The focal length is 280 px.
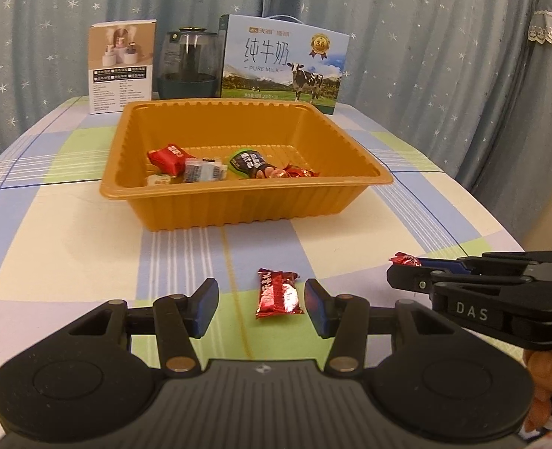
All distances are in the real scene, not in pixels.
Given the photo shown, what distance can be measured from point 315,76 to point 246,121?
0.289 metres

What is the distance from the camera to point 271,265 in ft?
0.790

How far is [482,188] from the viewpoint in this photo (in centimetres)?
115.8

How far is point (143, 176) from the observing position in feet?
0.932

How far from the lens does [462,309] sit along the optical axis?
119 mm

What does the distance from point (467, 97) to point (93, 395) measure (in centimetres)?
135.8

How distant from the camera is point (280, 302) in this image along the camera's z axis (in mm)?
197

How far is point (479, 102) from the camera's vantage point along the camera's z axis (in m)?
0.885

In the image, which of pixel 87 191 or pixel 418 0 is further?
pixel 418 0

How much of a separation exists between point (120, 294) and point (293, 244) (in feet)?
0.527

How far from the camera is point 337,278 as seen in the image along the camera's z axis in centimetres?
24.2

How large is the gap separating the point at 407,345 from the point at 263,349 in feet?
0.439

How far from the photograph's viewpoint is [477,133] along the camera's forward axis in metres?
1.063

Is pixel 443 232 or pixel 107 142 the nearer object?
pixel 443 232

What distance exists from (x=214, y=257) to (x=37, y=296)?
0.531ft

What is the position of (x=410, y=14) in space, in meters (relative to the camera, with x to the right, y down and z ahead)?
(0.462, -0.692, 0.654)

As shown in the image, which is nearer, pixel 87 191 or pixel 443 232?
pixel 87 191

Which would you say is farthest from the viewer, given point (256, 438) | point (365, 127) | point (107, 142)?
point (365, 127)

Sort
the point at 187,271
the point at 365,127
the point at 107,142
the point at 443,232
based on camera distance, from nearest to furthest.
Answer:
1. the point at 187,271
2. the point at 443,232
3. the point at 107,142
4. the point at 365,127

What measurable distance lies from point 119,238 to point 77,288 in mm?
65

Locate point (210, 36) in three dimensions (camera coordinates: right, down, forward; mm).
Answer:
(-123, -363, 441)

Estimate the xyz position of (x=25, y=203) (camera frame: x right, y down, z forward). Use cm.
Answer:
(-29.0, -2.2, 22.7)

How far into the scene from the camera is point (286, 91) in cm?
56.2
